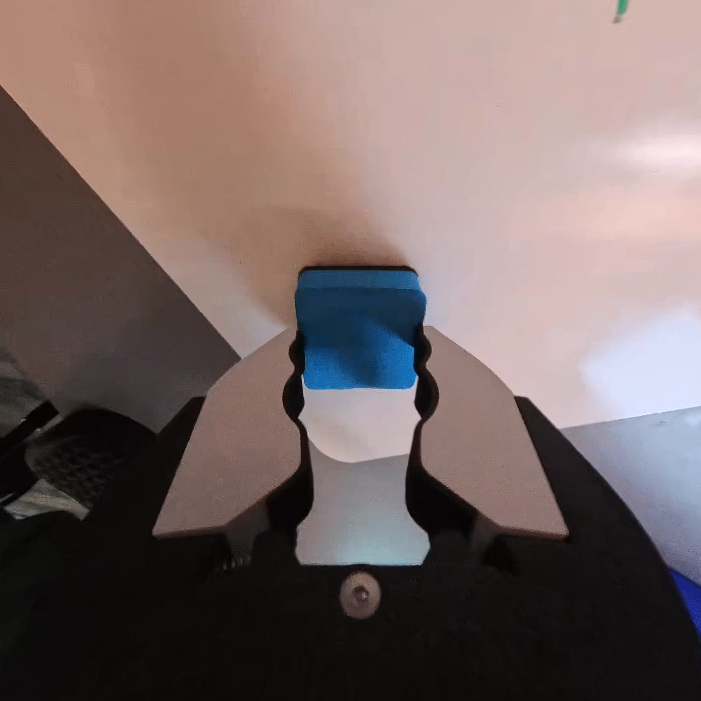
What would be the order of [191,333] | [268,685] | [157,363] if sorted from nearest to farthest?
[268,685]
[191,333]
[157,363]

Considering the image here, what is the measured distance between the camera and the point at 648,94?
3.74 inches

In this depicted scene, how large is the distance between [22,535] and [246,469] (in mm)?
310

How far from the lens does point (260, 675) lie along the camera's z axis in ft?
0.138

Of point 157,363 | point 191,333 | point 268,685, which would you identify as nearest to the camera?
point 268,685

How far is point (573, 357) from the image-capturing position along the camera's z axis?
0.149 metres

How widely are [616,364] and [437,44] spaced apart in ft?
0.458

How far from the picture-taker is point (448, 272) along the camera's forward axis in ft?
0.456

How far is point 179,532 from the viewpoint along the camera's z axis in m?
0.062

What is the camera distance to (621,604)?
1.97 inches

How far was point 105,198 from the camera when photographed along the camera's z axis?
0.509 ft

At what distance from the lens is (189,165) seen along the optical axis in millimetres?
137

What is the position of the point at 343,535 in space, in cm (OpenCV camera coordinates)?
(-0.6, 16.8, 30.9)

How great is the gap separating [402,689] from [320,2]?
153mm

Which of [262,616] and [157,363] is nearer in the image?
[262,616]

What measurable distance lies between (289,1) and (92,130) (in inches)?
3.61

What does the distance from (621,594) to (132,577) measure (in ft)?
0.253

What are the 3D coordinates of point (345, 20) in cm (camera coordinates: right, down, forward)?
(-0.1, -9.6, 10.1)

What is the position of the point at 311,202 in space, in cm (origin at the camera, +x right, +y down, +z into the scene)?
(-1.5, -5.7, 13.5)

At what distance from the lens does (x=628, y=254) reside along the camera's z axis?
120 millimetres

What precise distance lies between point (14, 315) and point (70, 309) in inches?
1.91
